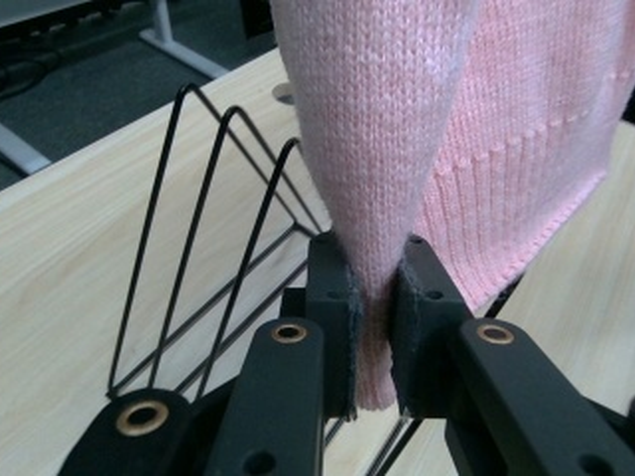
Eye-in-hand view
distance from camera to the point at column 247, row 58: 184.2 cm
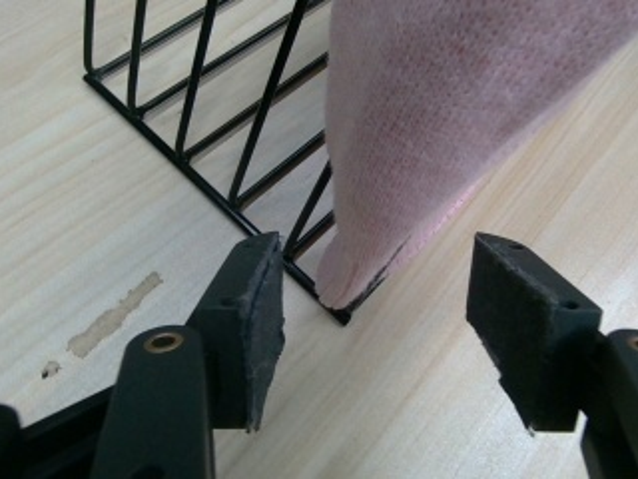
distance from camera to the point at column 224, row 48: 21.7 cm
